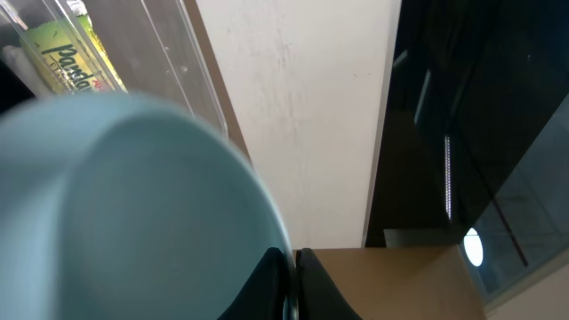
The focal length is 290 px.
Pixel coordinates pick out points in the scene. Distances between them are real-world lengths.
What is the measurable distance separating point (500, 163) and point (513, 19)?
485 mm

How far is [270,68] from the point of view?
62.1 cm

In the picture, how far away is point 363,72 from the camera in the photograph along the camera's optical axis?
63.1 centimetres

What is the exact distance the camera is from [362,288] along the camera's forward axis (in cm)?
118.9

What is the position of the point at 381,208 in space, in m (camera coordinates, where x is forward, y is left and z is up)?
(1.084, -0.358, -0.179)

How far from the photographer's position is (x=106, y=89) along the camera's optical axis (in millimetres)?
255

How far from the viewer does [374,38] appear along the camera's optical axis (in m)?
0.575

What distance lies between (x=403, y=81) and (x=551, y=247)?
106.0cm

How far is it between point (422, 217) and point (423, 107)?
563 mm

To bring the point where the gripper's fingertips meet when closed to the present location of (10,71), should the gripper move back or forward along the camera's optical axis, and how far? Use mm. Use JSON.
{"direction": "forward", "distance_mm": 93}

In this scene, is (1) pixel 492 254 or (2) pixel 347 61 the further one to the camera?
(1) pixel 492 254

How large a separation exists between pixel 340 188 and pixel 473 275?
72.3 centimetres

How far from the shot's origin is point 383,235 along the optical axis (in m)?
1.223

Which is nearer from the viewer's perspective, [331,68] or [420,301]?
[331,68]

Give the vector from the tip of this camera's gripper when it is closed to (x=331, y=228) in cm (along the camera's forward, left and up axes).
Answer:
(106.1, -17.9, -23.5)

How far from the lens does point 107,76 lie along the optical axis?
254 millimetres

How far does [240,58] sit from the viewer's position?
60.4cm

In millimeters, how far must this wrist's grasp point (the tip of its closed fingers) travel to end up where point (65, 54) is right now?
241

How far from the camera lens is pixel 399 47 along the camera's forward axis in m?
0.620

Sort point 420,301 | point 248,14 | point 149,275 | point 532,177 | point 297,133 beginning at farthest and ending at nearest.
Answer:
point 420,301, point 532,177, point 297,133, point 248,14, point 149,275

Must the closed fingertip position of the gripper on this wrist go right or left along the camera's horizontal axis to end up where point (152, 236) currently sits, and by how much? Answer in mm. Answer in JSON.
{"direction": "left", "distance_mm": 61}

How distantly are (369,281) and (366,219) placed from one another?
0.306 m

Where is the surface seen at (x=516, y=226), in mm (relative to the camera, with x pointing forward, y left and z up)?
(1141, -920, -262)

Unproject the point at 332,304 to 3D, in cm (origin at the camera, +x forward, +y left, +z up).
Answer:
(6.3, -1.0, -3.1)

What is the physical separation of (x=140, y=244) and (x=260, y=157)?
71.3cm

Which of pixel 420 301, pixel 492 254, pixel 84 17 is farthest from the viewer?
pixel 492 254

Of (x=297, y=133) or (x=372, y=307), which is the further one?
(x=372, y=307)
